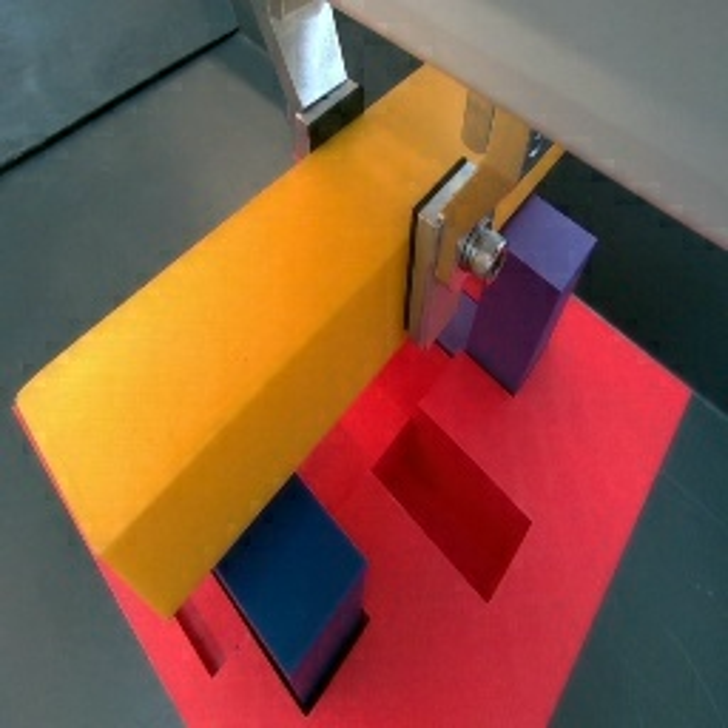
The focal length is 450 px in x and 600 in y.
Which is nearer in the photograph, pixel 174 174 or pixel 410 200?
pixel 410 200

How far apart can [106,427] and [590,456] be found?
0.629 ft

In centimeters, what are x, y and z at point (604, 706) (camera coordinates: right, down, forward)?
(11.6, 12.0, 20.5)

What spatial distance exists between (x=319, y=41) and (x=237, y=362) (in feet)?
0.245

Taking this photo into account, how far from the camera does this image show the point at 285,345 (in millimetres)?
97

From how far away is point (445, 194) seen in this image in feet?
0.365

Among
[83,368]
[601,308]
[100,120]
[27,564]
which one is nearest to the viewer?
[83,368]

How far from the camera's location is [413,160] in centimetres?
12.9

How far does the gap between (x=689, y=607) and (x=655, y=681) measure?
1.46 inches

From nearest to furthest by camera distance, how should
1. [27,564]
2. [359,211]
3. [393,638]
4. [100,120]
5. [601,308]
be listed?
1. [359,211]
2. [393,638]
3. [27,564]
4. [601,308]
5. [100,120]

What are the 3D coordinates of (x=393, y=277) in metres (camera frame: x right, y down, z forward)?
(0.010, -0.017, 0.116)

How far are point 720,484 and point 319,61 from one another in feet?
0.920

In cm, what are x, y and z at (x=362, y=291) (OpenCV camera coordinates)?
(0.2, -1.3, 10.7)

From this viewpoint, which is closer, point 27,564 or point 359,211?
point 359,211

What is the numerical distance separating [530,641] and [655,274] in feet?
0.652

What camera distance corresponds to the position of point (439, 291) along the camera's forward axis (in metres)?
0.125

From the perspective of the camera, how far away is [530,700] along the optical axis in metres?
0.157

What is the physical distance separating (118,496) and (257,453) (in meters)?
0.030

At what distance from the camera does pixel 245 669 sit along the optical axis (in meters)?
0.159

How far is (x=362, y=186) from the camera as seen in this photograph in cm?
12.1

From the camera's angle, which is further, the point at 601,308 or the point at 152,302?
the point at 601,308

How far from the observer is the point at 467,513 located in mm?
222

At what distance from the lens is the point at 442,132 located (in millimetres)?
135
